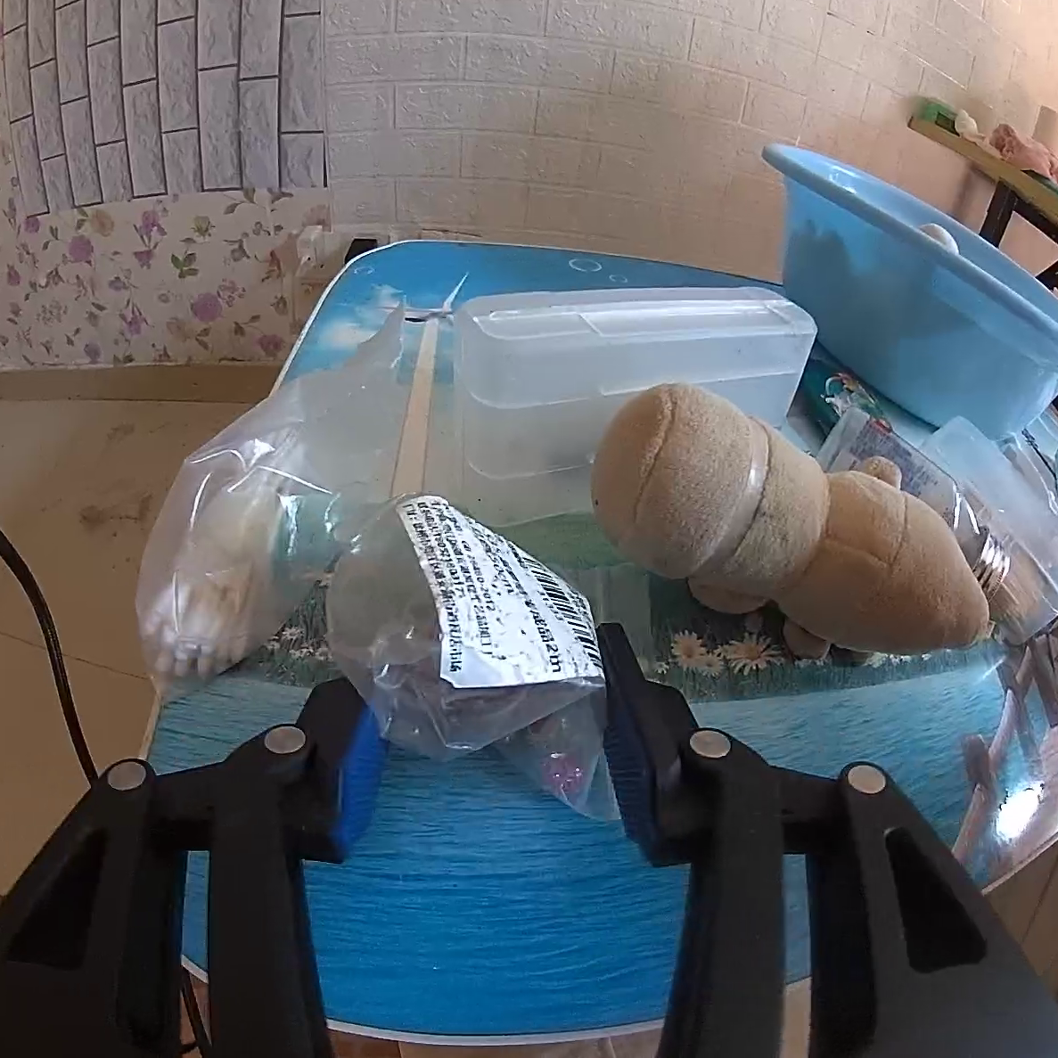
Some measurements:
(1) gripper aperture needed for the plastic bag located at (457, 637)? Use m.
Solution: Just about 0.052 metres.
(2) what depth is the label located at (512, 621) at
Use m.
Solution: Close to 0.088 metres.
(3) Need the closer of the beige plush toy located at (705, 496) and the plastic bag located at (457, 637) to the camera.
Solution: The plastic bag.
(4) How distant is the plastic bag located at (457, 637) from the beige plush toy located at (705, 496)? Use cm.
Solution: Somewhere around 5.9 centimetres.
